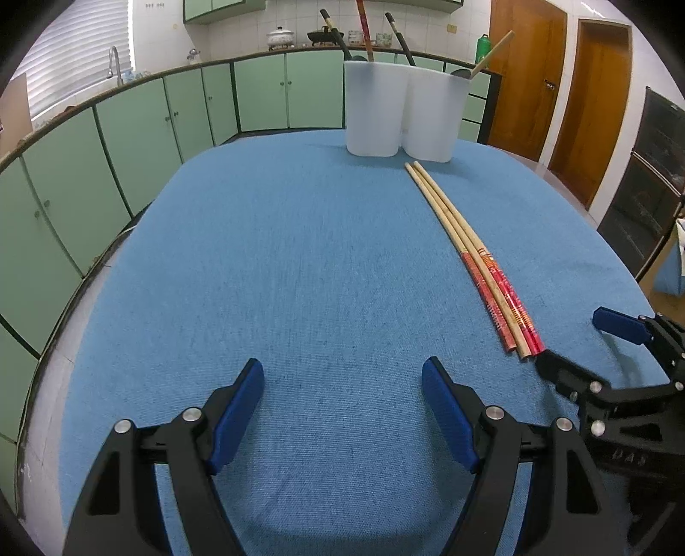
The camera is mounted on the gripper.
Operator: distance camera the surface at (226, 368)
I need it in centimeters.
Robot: 12.1
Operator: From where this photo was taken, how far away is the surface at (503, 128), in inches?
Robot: 73.9
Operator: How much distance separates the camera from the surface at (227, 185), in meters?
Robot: 0.243
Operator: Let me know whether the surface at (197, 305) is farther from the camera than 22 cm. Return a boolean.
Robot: False
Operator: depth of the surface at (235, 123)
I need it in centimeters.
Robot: 176.7
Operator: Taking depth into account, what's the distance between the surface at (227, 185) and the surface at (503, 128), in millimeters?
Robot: 2812
